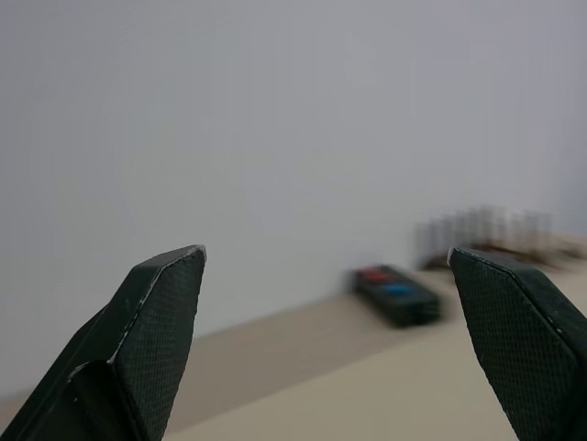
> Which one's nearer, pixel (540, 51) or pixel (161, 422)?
Pixel (161, 422).
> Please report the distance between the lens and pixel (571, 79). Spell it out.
Thirty-three inches.
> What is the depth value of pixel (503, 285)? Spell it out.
Three inches.
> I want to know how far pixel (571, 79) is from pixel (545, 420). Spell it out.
Forty-one inches.
